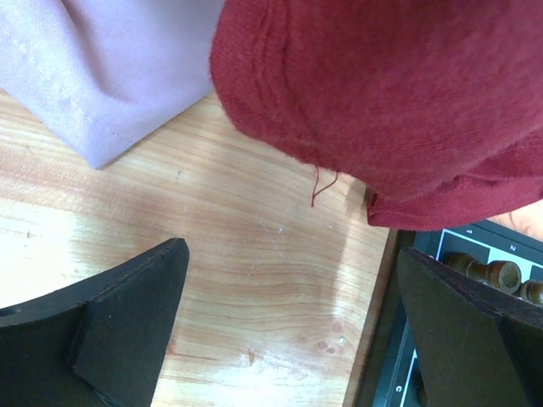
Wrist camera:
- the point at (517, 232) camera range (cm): 19.2
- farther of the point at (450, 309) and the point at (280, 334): point at (280, 334)
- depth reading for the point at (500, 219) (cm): 20.7
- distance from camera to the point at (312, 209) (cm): 17.7
